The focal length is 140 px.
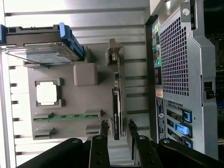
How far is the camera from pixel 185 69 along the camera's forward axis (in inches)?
7.26

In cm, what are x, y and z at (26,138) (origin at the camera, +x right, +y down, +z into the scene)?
(-19.8, 12.4, 31.8)

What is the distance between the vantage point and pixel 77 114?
31.2 cm

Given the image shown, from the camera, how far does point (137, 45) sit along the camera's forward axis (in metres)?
0.32

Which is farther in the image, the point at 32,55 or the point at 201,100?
the point at 32,55

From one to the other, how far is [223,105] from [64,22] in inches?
15.95

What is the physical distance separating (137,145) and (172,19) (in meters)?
0.20

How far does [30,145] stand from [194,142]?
0.34m

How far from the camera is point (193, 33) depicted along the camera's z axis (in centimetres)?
16.7

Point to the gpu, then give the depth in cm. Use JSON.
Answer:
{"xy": [117, 105], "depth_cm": 24.0}

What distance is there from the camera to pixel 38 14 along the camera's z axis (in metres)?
0.31

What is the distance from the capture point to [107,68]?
0.31m

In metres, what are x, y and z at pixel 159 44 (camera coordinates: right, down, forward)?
(0.093, -0.081, 0.269)

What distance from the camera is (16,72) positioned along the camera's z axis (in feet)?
1.03

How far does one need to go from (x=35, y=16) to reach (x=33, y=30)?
0.648 feet

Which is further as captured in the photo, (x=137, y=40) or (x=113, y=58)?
(x=137, y=40)

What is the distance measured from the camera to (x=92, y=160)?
0.08 m

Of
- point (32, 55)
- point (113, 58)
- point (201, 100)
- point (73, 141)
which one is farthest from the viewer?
point (113, 58)
